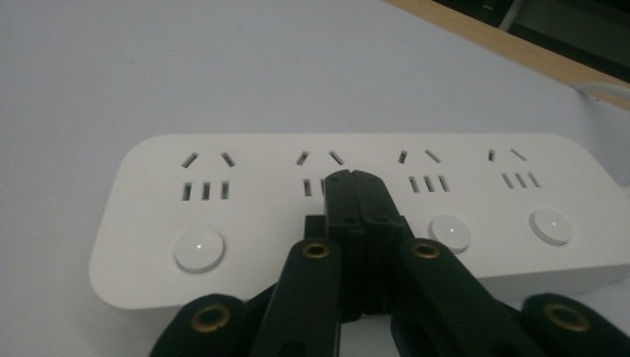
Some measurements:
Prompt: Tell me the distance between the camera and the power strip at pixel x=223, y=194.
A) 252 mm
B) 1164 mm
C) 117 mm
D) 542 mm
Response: C

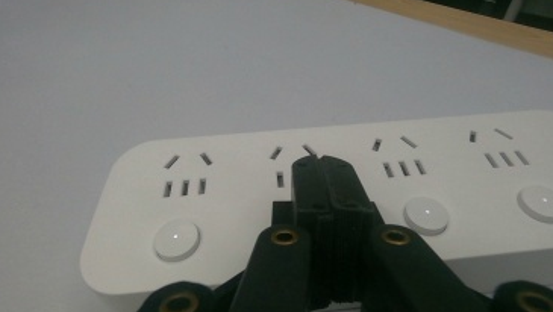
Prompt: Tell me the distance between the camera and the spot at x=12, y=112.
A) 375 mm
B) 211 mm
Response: B

